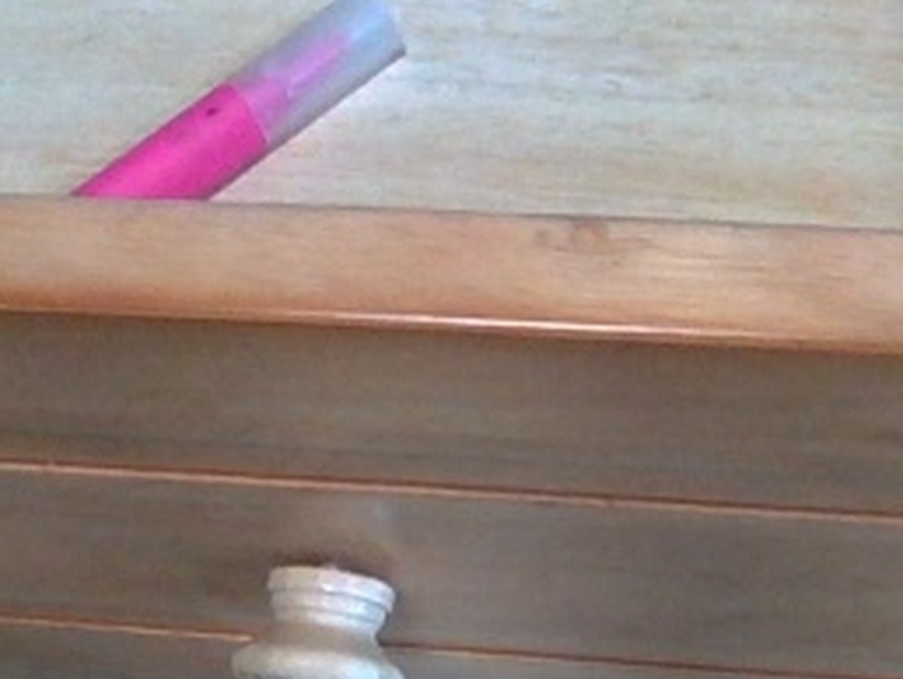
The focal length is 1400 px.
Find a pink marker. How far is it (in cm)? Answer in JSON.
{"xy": [225, 117], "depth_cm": 26.4}
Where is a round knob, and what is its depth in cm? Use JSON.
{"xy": [323, 649], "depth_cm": 19.2}
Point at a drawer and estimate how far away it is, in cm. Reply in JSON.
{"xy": [862, 302], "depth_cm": 13.0}
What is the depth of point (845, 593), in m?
0.188
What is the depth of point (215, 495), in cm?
17.9
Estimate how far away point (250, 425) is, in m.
0.158
